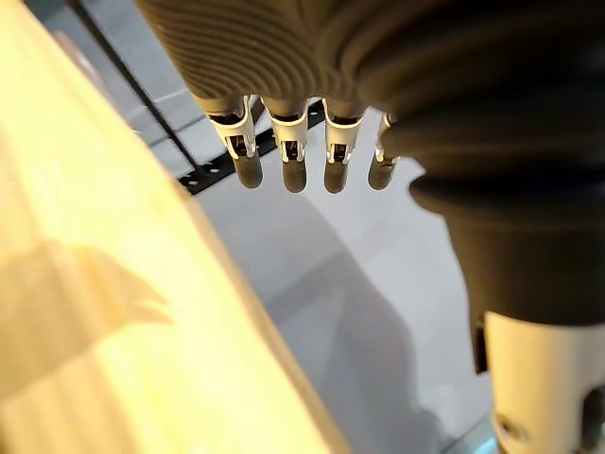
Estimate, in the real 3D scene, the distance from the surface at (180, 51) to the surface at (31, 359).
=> 107 millimeters
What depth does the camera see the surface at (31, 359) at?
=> 92 millimeters
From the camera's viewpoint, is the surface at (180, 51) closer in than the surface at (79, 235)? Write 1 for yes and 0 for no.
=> 1
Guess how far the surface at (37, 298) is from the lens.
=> 101 millimeters
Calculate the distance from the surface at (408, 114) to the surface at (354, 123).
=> 58 millimeters
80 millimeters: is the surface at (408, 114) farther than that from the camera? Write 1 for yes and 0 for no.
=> 0
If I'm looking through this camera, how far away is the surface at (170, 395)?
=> 124 millimeters
